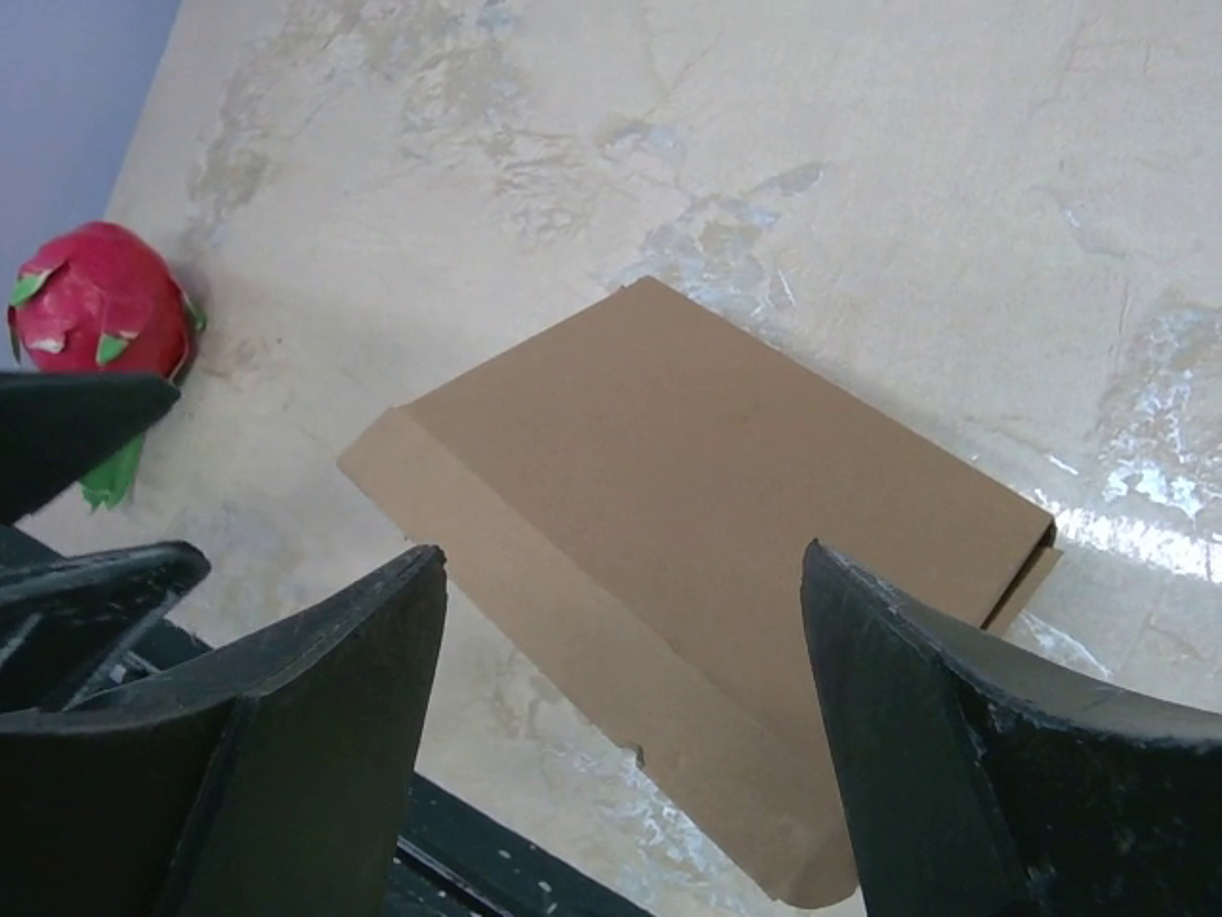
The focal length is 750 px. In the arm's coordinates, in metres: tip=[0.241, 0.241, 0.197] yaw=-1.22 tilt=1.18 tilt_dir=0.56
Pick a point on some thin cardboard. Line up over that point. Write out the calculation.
Thin cardboard: pixel (625, 482)
Spot straight below the gripper: (749, 596)
Offset right in the picture ≈ -0.042 m
Offset up in the picture ≈ 0.039 m
Picture right, in the arm's axes = (cos(yaw), sin(yaw)) = (cos(-1.22), sin(-1.22)) = (0.344, -0.939)
Picture up, in the arm's axes = (-sin(yaw), cos(yaw)) = (0.939, 0.344)
Move = offset right * picture right + offset up * picture up = -0.042 * (0.344, -0.939) + 0.039 * (0.939, 0.344) = (0.022, 0.053) m
New position = tip + move = (0.241, 0.241) + (0.022, 0.053) = (0.263, 0.294) m
Distance to move = sqrt(0.022^2 + 0.053^2) = 0.057 m
Lined up already (within 0.02 m)? 0.057 >= 0.02, so no
